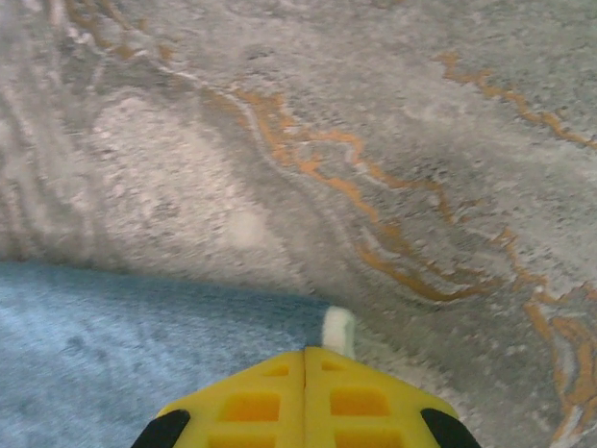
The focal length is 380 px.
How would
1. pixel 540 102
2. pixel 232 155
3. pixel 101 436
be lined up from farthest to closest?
pixel 101 436
pixel 232 155
pixel 540 102

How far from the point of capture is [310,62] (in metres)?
0.103

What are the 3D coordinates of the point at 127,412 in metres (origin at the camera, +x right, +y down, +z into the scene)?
(-0.059, 0.065, 0.128)

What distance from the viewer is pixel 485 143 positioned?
9.2cm

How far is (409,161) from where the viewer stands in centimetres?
9.8

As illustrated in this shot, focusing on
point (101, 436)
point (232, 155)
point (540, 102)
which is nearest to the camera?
point (540, 102)

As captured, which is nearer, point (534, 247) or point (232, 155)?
point (534, 247)

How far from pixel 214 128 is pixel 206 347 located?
0.066 metres

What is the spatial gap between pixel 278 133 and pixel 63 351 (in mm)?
107

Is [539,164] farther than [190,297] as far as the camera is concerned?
No

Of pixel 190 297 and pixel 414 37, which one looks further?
pixel 190 297

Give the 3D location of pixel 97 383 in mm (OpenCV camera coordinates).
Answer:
(-70, 55, 129)

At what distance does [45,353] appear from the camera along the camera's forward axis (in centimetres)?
13.4

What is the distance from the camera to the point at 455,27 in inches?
3.62

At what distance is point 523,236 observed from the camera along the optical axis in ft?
0.298

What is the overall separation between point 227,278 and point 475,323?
0.233ft

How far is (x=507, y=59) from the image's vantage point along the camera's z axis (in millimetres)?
89

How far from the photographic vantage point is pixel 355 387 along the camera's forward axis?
0.234 ft

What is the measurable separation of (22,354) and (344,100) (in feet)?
0.474

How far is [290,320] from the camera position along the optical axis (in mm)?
104

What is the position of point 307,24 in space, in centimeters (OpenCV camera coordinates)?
(0.2, -5.5, 10.3)

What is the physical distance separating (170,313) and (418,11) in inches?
4.30

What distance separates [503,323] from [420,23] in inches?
3.09
